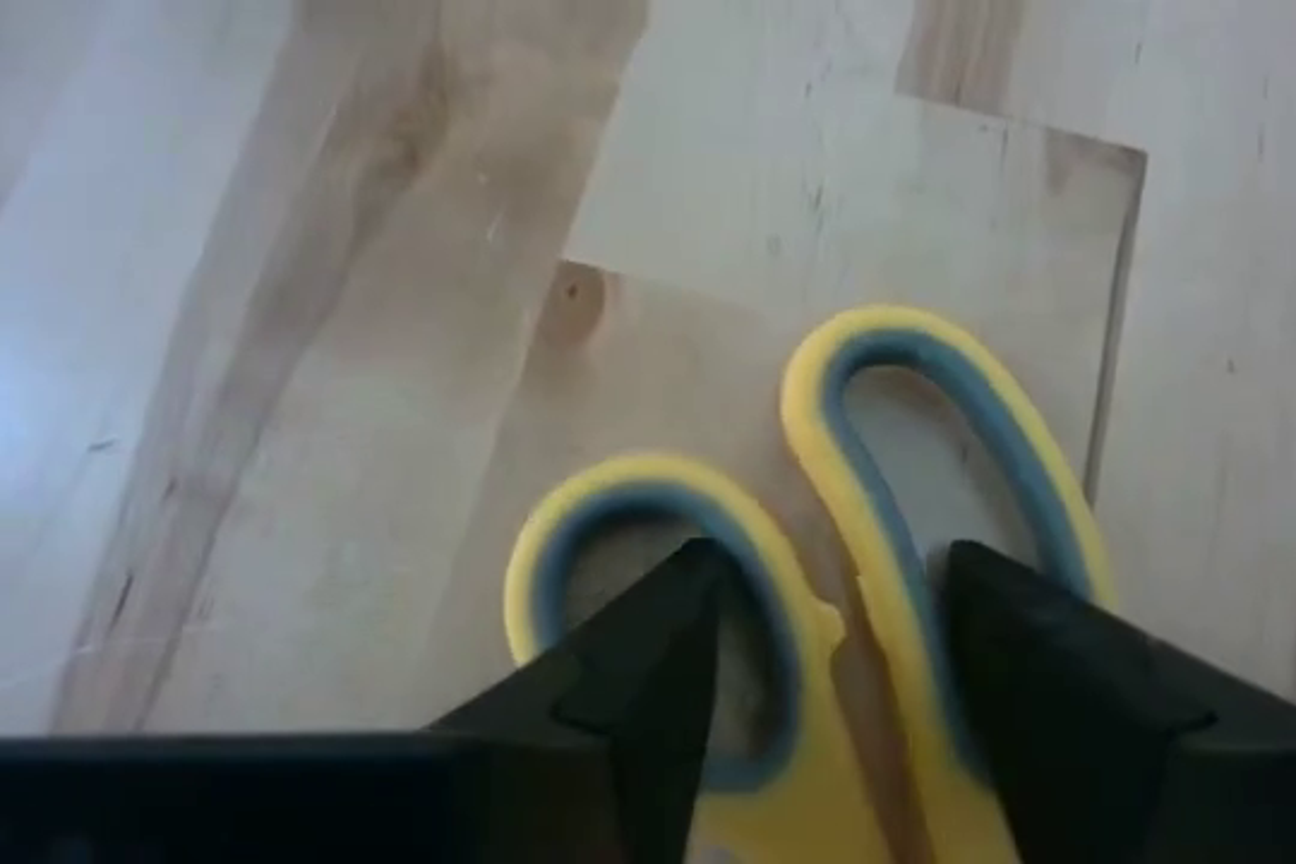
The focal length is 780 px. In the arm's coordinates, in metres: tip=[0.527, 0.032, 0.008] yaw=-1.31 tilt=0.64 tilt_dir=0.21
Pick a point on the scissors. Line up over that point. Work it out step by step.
Scissors: pixel (783, 812)
Where the gripper would land: (836, 574)
Gap right in the picture ≈ -0.008 m
Gap up in the picture ≈ -0.029 m
Picture right, in the arm's axes = (cos(yaw), sin(yaw)) = (cos(-1.31), sin(-1.31)) = (0.258, -0.966)
Picture up, in the arm's axes = (-sin(yaw), cos(yaw)) = (0.966, 0.258)
Move = gap right × picture right + gap up × picture up = -0.008 × (0.258, -0.966) + (-0.029) × (0.966, 0.258) = (-0.030, 0.000) m
Goal = tip + move = (0.527, 0.032) + (-0.030, 0.000) = (0.497, 0.032) m
Distance to move = √((-0.030)² + 0.000²) = 0.030 m
Lined up before the move (within 0.02 m)? 0.030 ≥ 0.02, so no
